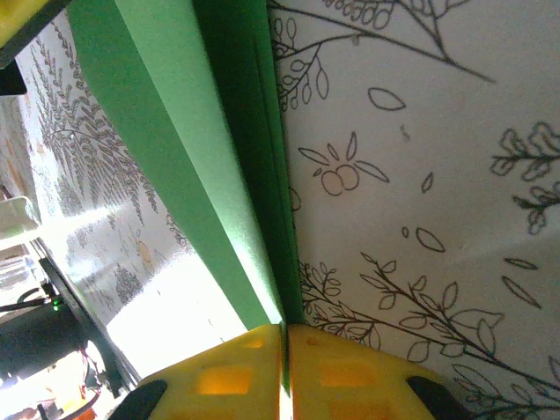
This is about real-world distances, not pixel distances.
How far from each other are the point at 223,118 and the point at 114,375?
0.334 meters

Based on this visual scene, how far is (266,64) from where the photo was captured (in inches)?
2.65

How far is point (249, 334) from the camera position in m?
0.083

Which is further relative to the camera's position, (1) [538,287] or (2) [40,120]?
(2) [40,120]

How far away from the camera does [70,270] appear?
13.15 inches

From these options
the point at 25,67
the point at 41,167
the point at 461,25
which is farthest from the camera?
the point at 41,167

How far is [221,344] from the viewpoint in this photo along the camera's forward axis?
0.254ft

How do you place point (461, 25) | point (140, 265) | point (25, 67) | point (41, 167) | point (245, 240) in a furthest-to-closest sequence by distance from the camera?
point (41, 167) > point (25, 67) > point (140, 265) > point (245, 240) > point (461, 25)

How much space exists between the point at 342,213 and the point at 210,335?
0.092 metres

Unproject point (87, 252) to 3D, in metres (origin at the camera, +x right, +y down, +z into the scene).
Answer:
(-0.138, 0.030, 0.247)

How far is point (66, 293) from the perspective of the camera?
14.44 inches

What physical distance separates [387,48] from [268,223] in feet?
0.152

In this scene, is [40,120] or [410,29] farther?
[40,120]

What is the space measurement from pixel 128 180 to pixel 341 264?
0.105 metres

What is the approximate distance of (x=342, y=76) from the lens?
0.057 meters

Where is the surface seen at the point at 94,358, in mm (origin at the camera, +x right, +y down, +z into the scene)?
(-184, 147, 339)

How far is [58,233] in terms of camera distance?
1.015ft

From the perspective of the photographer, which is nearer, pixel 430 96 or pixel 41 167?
pixel 430 96

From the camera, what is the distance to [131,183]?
14.0 centimetres

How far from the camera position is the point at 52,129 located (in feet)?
0.665

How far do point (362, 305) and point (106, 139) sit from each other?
0.414 feet

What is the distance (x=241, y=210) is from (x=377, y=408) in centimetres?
5.1

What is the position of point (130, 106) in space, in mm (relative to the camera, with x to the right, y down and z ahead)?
(-49, -34, 113)
